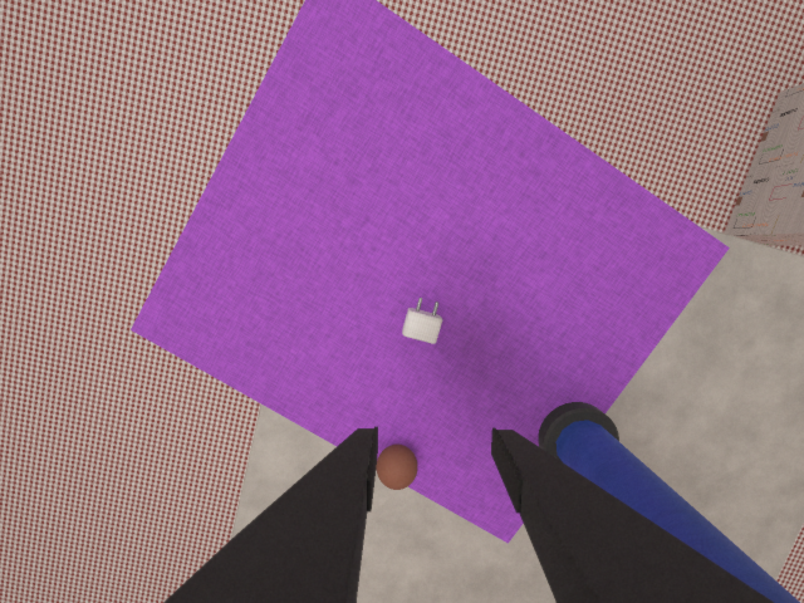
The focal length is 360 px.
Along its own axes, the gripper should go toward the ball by 0.013 m to the left and 0.188 m down.
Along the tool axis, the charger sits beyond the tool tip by 0.290 m.
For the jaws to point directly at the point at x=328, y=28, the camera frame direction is up.
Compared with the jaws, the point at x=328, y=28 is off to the left.
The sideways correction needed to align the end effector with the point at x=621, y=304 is 0.246 m to the right.
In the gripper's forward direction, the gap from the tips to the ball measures 0.271 m.
